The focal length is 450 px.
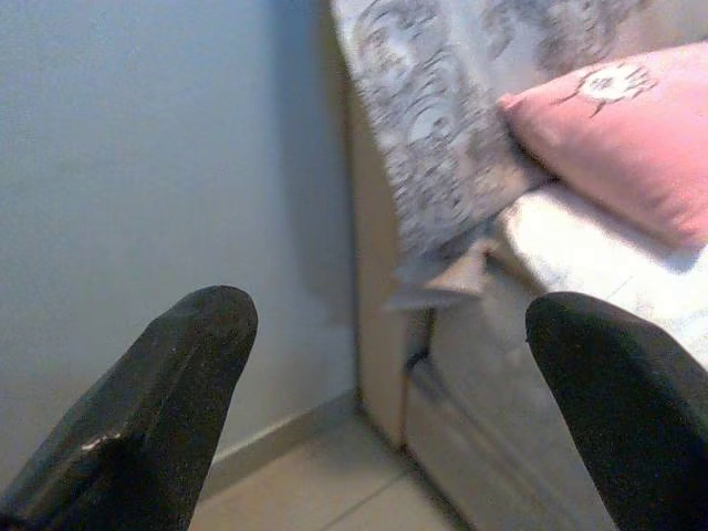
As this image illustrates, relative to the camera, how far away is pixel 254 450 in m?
0.84

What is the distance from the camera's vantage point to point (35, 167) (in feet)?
1.56

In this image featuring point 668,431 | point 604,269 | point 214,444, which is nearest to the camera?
point 668,431

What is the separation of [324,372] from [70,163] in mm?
548

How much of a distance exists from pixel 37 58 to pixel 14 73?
0.03 m

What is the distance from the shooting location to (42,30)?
1.402 feet

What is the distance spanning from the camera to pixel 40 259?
20.45 inches

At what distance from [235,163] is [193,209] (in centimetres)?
8.2

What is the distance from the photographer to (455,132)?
493 mm

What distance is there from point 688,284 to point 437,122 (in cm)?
29.1

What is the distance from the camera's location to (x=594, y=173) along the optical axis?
49.1 centimetres

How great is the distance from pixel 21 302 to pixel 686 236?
727 millimetres

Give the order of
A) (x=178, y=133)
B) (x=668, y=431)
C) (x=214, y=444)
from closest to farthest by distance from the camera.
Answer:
(x=668, y=431) < (x=214, y=444) < (x=178, y=133)

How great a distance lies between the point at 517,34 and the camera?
0.53 metres

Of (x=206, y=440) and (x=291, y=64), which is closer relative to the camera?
(x=206, y=440)

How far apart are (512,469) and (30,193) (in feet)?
2.20

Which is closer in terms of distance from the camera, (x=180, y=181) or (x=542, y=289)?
(x=542, y=289)

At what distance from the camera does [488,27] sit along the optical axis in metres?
0.51

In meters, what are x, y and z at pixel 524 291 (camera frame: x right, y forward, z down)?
(0.187, 0.503, 0.028)

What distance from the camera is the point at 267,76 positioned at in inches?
21.77

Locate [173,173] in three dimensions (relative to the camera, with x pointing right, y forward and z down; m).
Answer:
(-0.228, 0.551, -0.115)

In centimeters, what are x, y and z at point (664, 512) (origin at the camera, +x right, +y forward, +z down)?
(4.4, 6.4, 3.5)

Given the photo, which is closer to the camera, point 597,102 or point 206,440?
point 206,440
